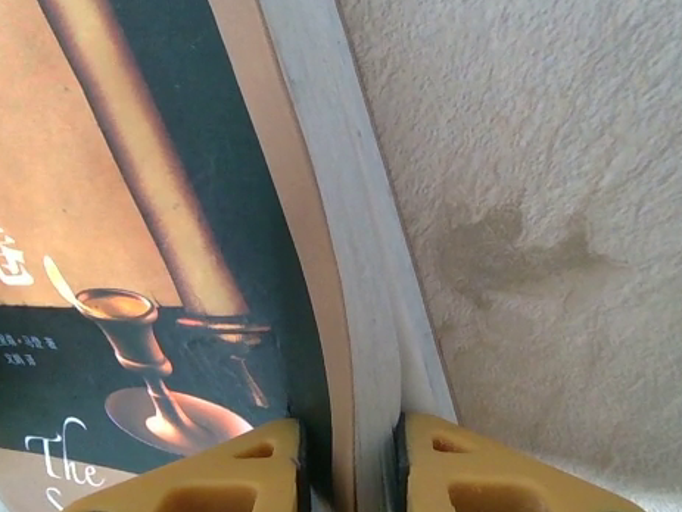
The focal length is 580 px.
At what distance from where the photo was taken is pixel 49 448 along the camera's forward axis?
0.148m

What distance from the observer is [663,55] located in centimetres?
5.7

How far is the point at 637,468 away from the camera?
83mm

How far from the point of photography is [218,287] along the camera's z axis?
89mm

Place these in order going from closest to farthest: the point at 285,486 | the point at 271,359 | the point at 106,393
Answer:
the point at 285,486 < the point at 271,359 < the point at 106,393

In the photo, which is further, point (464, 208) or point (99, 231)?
point (99, 231)

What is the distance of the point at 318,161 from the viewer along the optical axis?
2.77 inches

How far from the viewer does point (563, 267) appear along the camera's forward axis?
73mm

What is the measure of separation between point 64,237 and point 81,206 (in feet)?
0.033

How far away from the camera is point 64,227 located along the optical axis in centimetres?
10.1

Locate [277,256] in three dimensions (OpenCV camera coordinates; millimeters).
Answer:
(-9, 0, 80)

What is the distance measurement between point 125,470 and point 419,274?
0.091m

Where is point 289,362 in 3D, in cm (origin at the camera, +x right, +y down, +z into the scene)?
(-0.8, 1.6, 8.8)

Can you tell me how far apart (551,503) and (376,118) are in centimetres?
5.1

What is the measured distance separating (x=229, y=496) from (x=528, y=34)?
65 millimetres

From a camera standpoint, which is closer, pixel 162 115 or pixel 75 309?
pixel 162 115

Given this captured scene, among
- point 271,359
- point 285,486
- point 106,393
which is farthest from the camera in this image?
point 106,393

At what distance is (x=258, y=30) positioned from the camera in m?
0.065

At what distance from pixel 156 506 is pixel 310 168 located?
43 millimetres

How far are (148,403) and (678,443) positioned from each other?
9.2 cm

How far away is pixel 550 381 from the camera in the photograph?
83mm

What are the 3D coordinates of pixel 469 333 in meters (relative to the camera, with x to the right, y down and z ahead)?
(0.019, 0.011, 0.085)

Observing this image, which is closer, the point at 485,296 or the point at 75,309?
the point at 485,296
